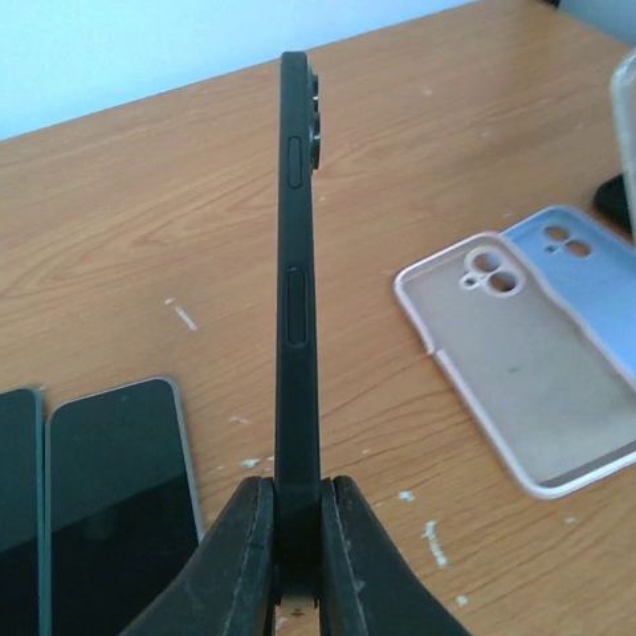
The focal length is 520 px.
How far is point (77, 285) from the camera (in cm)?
34.9
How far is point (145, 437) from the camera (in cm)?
26.7
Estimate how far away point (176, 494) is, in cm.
24.8
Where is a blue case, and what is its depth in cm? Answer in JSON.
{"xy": [612, 298], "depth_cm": 30.8}
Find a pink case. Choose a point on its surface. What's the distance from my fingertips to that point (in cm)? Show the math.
Where the fingertips would meet: at (297, 509), depth ≈ 9.5 cm
Pink case: at (526, 384), depth ≈ 27.3 cm
Ahead = object depth - fingertip depth = 27.3 - 9.5 = 17.8 cm
Right of the fingertips ≈ 12.4 cm
Down from the fingertips ≈ 0.0 cm
Straight-line distance = sqrt(ahead^2 + right^2 + down^2) = sqrt(17.8^2 + 12.4^2 + 0.0^2) = 21.7 cm
